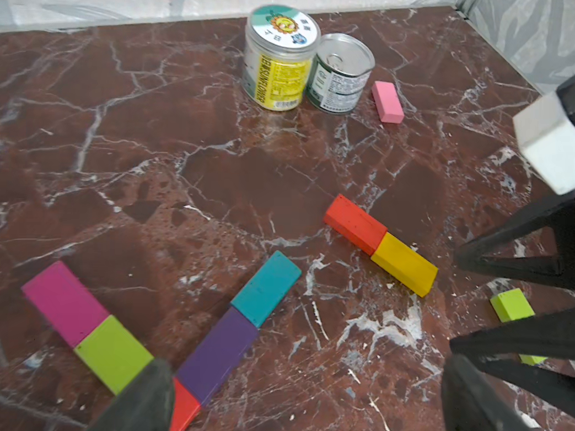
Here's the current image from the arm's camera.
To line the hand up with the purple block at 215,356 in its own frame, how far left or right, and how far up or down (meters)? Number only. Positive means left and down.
(+0.066, +0.151)
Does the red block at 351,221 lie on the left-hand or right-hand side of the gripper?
right
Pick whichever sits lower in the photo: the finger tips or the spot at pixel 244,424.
the spot at pixel 244,424
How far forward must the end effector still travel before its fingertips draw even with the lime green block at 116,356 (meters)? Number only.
0.112
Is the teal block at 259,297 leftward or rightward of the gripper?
left
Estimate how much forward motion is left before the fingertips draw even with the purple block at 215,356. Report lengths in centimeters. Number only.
12.2
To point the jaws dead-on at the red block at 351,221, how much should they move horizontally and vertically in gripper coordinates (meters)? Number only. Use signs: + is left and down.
(-0.046, +0.125)
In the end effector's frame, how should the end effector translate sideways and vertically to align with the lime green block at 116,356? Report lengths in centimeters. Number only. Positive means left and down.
(+13.2, +13.8)
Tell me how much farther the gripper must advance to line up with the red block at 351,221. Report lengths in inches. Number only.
9.7
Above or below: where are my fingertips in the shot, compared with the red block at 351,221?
below
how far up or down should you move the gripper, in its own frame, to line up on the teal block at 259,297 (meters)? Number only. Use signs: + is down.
+0.139
